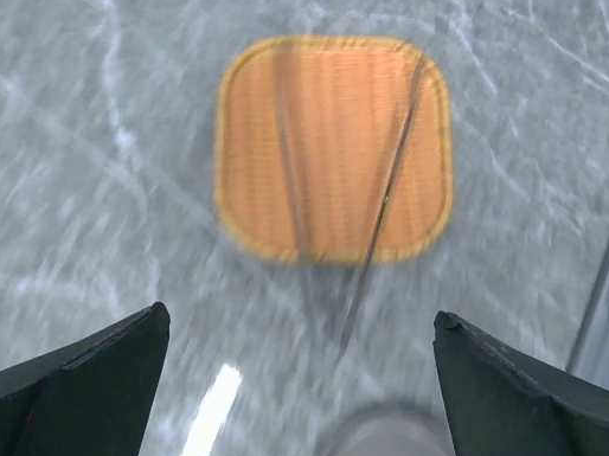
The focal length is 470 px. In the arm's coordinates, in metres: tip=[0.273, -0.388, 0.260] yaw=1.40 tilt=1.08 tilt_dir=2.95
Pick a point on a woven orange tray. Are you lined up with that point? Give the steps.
Woven orange tray: at (345, 90)
Going straight down, the gripper lands at: (305, 342)
Error right in the image ~ 0.033 m
Error up in the image ~ 0.221 m
Image right, in the arm's axes = (cos(yaw), sin(yaw)) = (cos(1.40), sin(1.40)) = (0.170, 0.985)
Image up, in the arm's axes = (-sin(yaw), cos(yaw)) = (-0.985, 0.170)
Move = error right * image right + error up * image up = 0.033 * (0.170, 0.985) + 0.221 * (-0.985, 0.170) = (-0.212, 0.070) m
Target = tip + move = (0.273, -0.388) + (-0.212, 0.070) = (0.061, -0.318) m
Length of the move = sqrt((-0.212)**2 + 0.070**2) = 0.223 m
Lined up (within 0.02 m)? 0.223 >= 0.02, so no
